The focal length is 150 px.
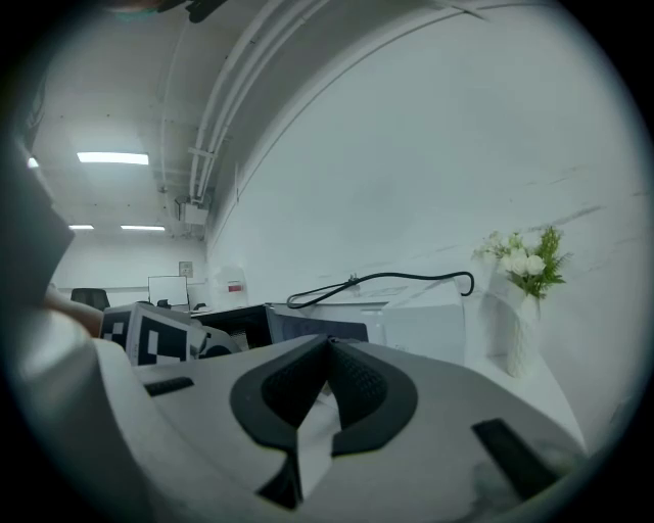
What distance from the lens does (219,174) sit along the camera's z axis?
2632mm

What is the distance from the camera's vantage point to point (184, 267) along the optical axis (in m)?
3.93

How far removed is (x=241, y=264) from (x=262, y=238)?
0.60 meters

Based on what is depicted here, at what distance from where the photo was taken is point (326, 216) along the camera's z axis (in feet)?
2.25

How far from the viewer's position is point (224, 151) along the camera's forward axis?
218.3 cm

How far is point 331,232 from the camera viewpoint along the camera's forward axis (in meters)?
0.67

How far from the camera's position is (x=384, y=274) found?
0.835 feet

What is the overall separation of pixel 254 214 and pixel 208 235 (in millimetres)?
3534

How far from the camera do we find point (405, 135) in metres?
0.42

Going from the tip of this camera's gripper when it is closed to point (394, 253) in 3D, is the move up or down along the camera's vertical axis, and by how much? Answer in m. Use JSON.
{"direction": "up", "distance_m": 0.069}

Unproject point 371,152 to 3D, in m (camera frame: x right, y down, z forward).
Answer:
(0.171, -0.412, 0.519)

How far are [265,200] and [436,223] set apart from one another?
116.7cm

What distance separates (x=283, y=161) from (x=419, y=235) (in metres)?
1.01

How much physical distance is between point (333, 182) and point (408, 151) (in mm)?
335

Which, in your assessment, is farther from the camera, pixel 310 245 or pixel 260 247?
pixel 260 247

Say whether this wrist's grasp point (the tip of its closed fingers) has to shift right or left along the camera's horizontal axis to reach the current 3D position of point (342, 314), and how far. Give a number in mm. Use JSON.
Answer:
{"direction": "right", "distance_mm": 31}

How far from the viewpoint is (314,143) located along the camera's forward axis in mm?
746

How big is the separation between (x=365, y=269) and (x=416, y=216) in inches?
9.85

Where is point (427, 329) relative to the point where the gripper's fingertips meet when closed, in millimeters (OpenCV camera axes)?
(104, 16, 21)

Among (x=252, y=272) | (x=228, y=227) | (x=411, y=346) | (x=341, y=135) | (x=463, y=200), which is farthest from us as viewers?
(x=228, y=227)

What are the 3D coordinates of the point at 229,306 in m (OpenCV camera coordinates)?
(-1.005, 0.494, 1.395)

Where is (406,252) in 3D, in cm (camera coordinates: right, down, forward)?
(24.6, -1.9, 45.3)

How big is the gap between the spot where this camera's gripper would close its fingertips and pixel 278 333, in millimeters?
370

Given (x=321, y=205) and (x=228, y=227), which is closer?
(x=321, y=205)

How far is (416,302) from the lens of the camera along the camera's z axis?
0.496ft

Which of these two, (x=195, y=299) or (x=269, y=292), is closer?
(x=269, y=292)

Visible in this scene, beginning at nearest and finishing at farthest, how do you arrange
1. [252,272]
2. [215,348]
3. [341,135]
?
[215,348] < [341,135] < [252,272]
